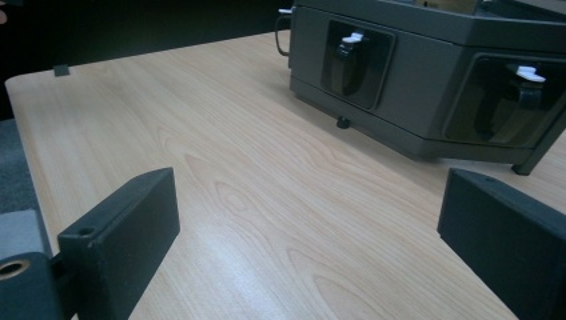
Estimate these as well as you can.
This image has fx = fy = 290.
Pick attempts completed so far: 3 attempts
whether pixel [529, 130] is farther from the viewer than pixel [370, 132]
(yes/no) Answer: No.
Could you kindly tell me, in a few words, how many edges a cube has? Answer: A cube has twelve edges.
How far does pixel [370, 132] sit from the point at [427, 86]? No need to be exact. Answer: 0.12 metres.
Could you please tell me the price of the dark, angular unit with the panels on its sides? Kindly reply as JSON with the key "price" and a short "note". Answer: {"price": null, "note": "I'm sorry, but the price can't be told from the photo."}
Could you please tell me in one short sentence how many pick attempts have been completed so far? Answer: So far, 3 attempts have been completed.
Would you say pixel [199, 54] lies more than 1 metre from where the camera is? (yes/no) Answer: No.
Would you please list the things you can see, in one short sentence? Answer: I can see a table, a multi-sided unit with small levers on its panels, and two gripper fingers.
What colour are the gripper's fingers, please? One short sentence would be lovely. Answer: The gripper's fingers are dark grey, close to black.
